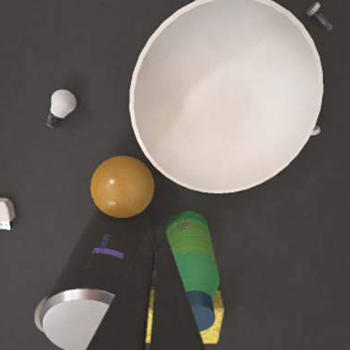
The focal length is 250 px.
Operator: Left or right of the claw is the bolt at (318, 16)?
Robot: right
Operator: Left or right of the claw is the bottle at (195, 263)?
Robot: right
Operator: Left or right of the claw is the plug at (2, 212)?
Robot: left
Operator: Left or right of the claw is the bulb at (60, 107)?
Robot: left
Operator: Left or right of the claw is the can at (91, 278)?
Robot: left
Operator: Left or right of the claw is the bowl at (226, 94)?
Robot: right
